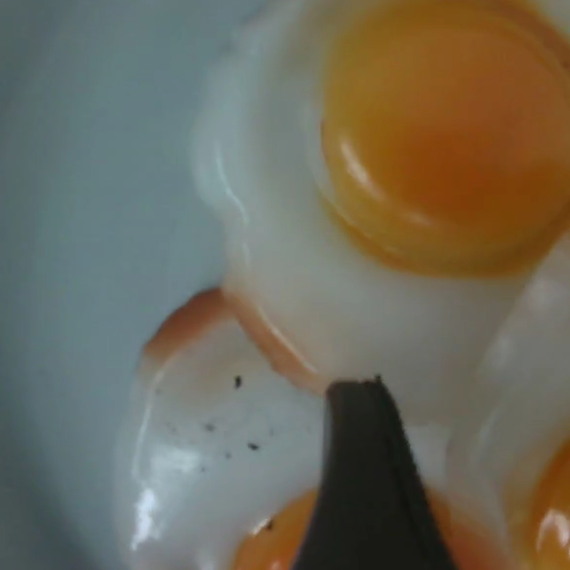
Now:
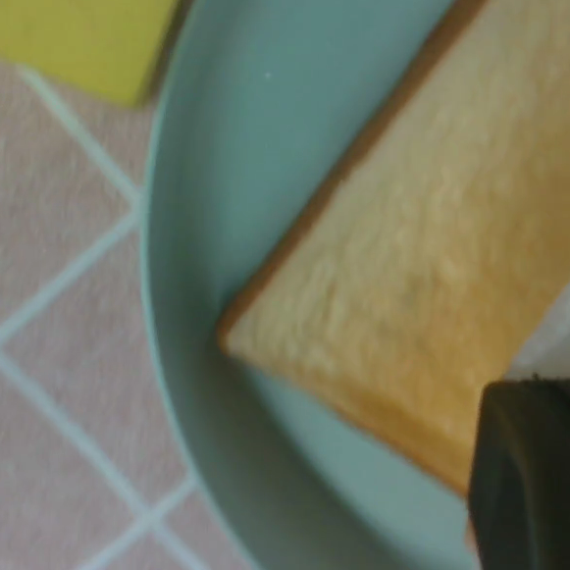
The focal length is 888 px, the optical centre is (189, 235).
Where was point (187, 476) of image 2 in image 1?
out of view
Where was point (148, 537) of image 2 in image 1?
out of view
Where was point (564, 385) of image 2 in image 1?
on the gripper
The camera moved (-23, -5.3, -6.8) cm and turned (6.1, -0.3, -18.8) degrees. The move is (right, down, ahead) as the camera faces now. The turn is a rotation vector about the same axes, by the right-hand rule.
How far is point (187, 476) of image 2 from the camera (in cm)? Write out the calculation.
Match in image 1: out of view, so can't triangulate
Estimated depth ≈ 18.7 cm
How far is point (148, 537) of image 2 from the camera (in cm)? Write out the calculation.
Match in image 1: out of view, so can't triangulate
Estimated depth ≈ 18.8 cm
